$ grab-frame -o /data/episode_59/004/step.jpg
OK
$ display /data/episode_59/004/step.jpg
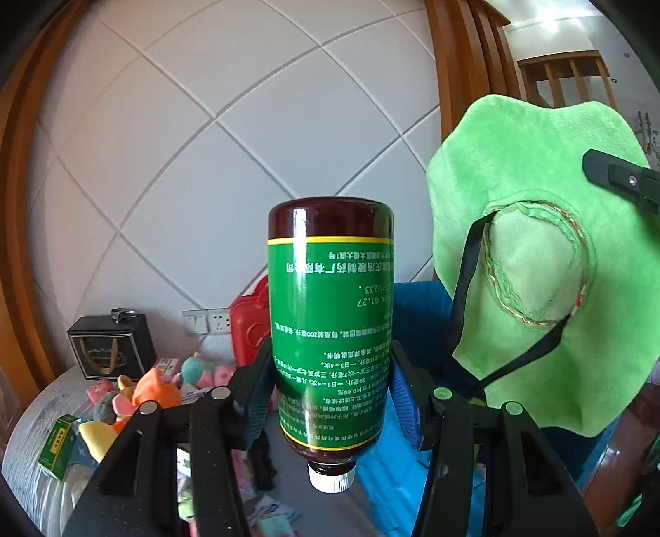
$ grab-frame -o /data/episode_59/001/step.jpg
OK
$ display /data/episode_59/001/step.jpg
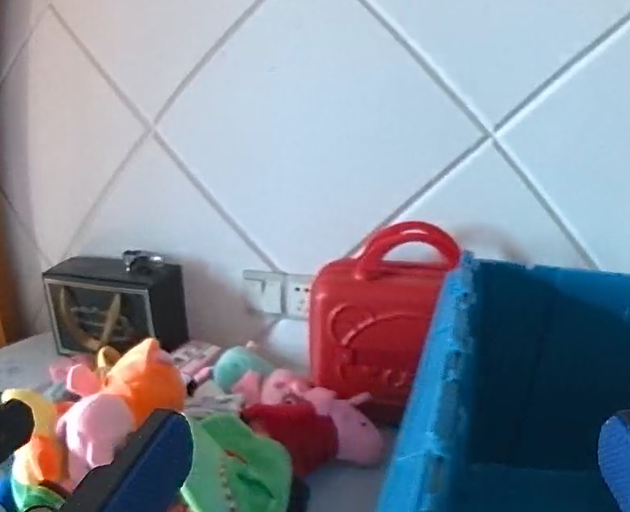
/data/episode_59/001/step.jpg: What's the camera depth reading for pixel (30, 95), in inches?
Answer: around 35.6 in
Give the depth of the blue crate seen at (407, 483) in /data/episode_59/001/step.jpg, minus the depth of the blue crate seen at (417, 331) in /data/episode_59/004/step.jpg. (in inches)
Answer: -16.6 in
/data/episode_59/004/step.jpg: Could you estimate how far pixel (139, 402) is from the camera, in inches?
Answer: around 12.1 in
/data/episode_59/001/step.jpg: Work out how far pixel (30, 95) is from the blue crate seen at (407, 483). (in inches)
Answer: around 41.7 in
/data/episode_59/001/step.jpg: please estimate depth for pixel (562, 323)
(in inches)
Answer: around 20.9 in
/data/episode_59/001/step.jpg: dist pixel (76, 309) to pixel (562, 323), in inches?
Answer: around 32.2 in
